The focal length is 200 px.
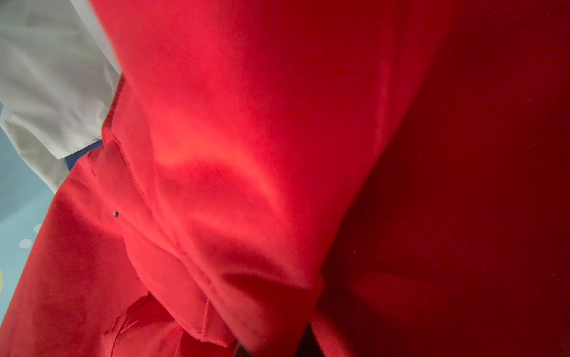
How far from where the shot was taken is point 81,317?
0.145 metres

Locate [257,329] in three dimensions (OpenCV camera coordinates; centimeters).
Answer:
(-0.7, 4.5, 6.2)

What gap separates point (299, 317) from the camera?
0.066 m

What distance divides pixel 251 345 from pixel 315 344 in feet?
0.062

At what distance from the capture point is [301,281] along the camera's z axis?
6.8cm

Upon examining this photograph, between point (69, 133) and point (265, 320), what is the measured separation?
0.382 metres

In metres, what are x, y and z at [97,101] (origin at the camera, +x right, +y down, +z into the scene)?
(-0.256, -0.094, 0.280)

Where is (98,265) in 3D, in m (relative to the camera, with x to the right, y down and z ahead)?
(-0.139, 0.066, 0.152)

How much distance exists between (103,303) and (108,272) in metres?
0.020

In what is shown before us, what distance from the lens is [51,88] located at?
0.268 metres

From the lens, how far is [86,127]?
28.5 cm

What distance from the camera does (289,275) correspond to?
0.222 feet

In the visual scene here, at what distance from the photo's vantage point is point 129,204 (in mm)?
86

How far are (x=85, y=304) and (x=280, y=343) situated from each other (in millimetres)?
173

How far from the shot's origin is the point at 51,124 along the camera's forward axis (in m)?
0.279

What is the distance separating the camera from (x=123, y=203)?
8.7 centimetres
